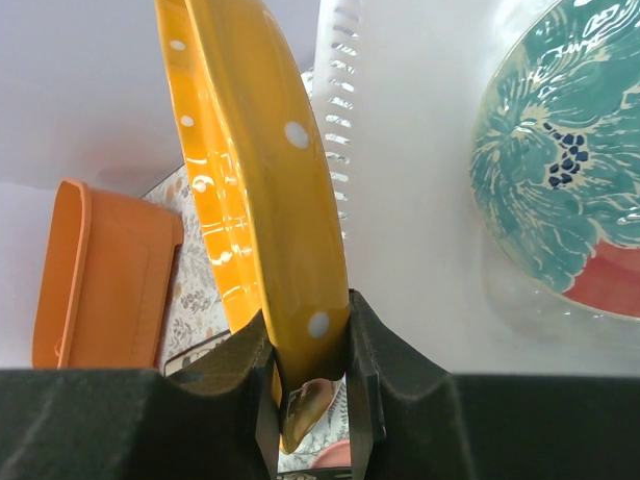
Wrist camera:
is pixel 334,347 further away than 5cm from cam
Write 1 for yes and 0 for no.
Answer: 1
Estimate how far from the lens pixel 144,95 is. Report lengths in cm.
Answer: About 56.3cm
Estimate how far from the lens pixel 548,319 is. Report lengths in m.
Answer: About 0.276m
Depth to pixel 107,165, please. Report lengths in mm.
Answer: About 767mm
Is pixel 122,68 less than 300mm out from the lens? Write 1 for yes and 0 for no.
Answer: 0
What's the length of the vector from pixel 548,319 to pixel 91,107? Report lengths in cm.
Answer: About 61.9cm
